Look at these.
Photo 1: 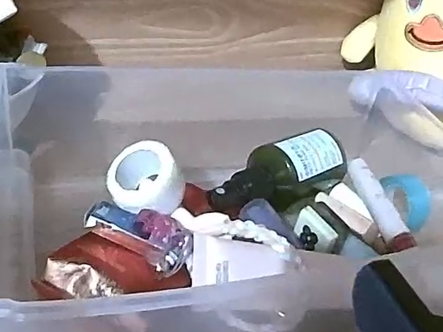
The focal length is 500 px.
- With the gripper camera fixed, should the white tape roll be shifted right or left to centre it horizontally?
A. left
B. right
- B
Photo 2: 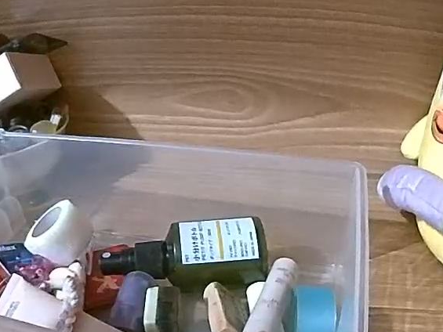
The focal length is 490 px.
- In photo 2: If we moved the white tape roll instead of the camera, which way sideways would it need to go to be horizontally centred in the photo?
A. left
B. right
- B
